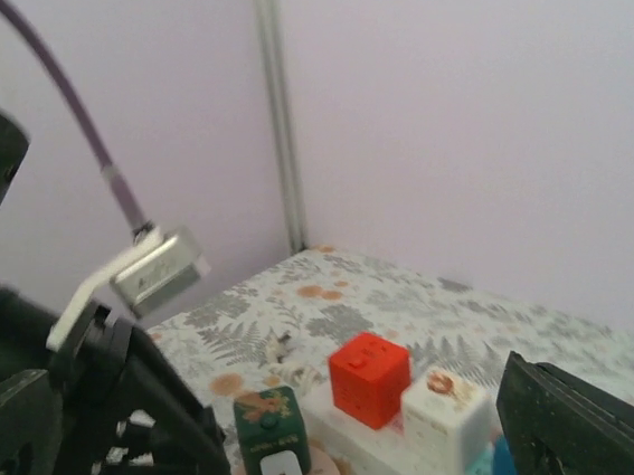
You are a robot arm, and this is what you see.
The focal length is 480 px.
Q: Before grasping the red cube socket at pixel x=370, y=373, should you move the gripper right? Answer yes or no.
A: yes
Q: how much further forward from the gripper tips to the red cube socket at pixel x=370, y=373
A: 26.9 centimeters
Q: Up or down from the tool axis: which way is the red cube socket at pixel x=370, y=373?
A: down
